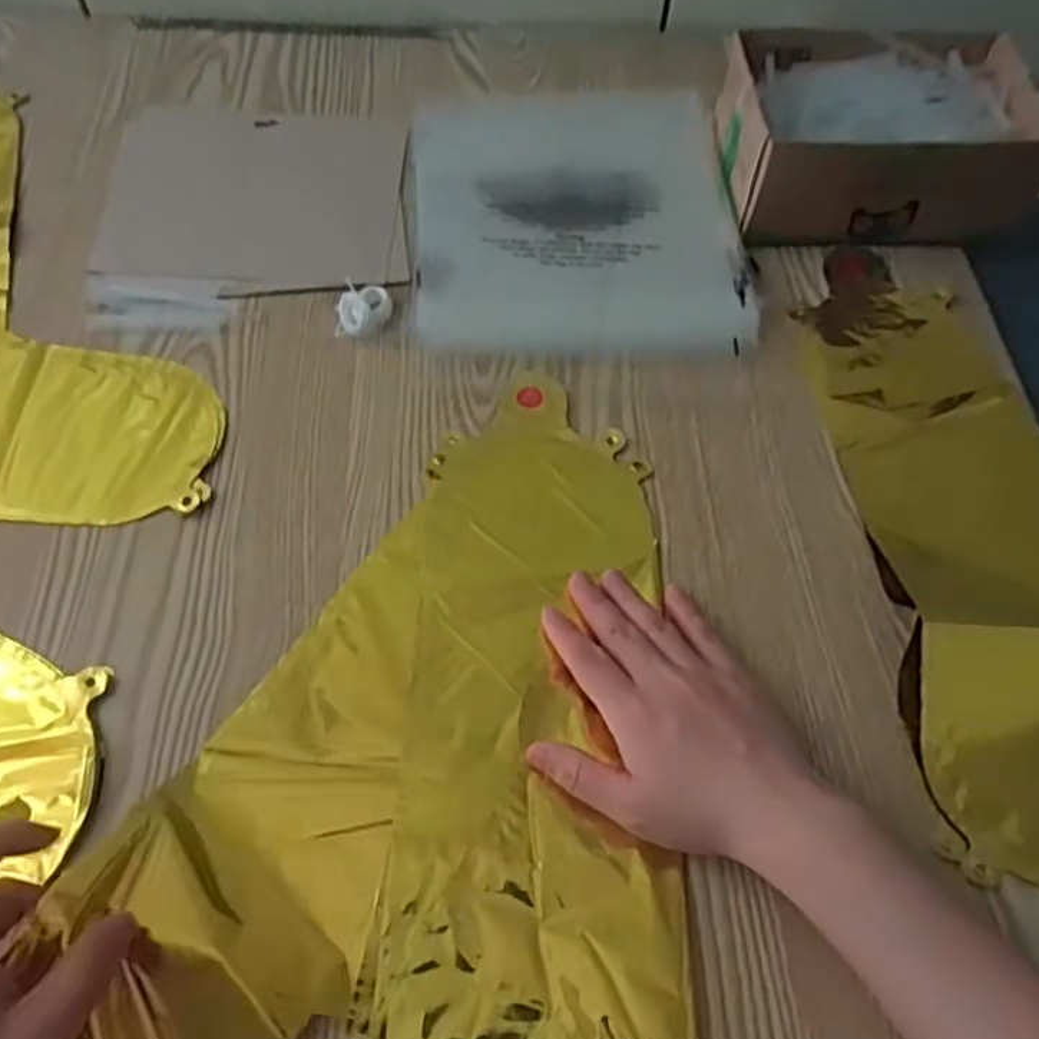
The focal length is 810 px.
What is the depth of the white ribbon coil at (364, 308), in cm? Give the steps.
Edges: (335, 311), (393, 311)
Actual span ≈ 3.5 cm
Apparent span = 393 - 335 = 58 px
Distance from the camera = focal length × actual span / apparent span = 810 × 3.5 / 58 = 48.9 cm
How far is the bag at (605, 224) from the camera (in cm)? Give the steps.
Edges: (411, 259), (748, 259)
Actual span ≈ 22.5 cm
Apparent span = 748 - 411 = 337 px
Distance from the camera = focal length × actual span / apparent span = 810 × 22.5 / 337 = 54.1 cm
